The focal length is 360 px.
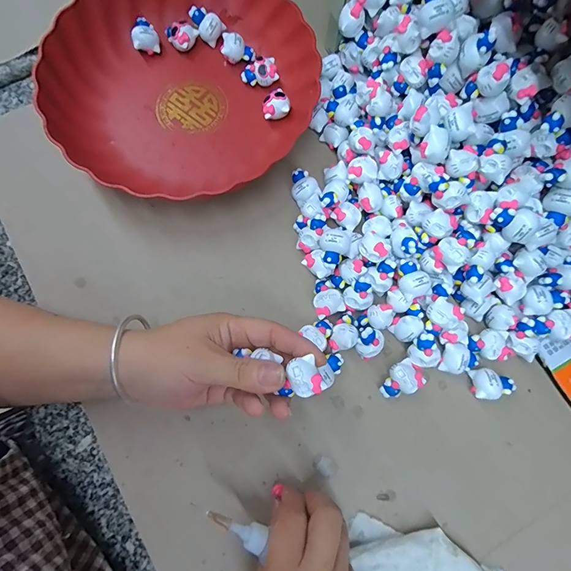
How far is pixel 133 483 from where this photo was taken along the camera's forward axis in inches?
11.19

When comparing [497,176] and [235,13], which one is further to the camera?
[235,13]

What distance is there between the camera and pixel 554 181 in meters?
0.271

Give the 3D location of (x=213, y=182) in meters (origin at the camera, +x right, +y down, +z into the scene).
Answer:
(-0.069, -0.099, 0.346)

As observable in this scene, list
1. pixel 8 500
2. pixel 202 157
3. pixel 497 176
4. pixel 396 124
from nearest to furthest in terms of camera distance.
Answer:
pixel 8 500 → pixel 497 176 → pixel 396 124 → pixel 202 157

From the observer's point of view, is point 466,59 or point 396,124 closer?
point 466,59

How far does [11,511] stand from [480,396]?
333mm

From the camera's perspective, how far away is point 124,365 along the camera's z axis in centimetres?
23.4

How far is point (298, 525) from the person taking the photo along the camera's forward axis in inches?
9.38

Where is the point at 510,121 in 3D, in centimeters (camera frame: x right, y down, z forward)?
(17.0, -12.4, 27.1)

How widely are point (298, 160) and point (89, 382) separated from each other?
25.7cm

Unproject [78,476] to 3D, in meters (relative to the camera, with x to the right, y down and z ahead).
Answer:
(-0.163, 0.151, 0.284)

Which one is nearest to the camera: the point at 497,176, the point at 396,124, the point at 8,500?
the point at 8,500

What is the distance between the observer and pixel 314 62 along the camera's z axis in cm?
32.9

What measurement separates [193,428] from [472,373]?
237mm

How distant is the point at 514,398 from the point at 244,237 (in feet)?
0.910

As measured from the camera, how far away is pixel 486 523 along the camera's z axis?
0.287 metres

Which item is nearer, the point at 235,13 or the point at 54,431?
the point at 54,431

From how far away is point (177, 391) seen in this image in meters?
0.232

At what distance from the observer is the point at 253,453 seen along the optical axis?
0.955 ft

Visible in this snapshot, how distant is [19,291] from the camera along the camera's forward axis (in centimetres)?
31.6

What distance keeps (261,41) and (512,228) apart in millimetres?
310
